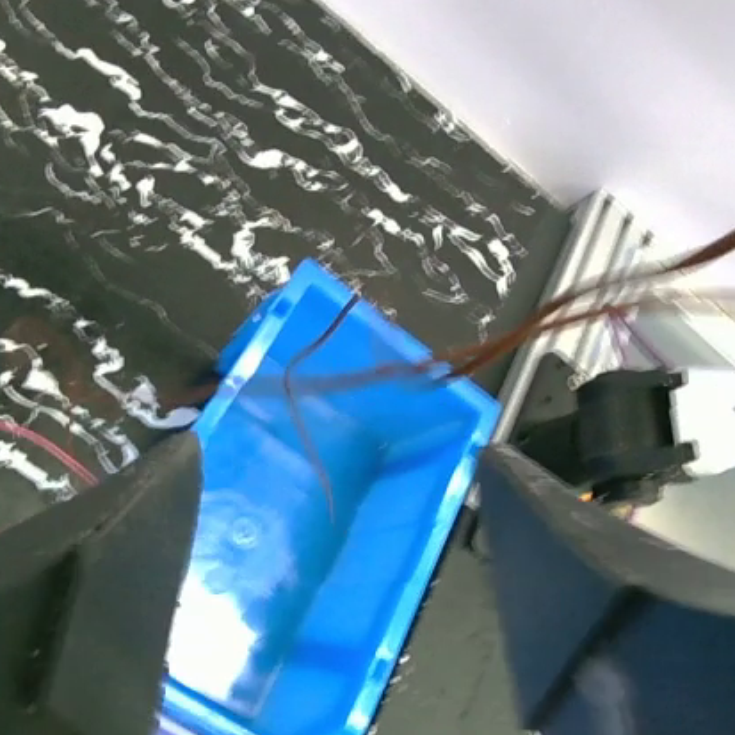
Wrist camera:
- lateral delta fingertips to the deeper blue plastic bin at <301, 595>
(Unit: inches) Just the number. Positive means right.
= -1.2
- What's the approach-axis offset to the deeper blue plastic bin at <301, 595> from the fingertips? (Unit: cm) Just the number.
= 9.7
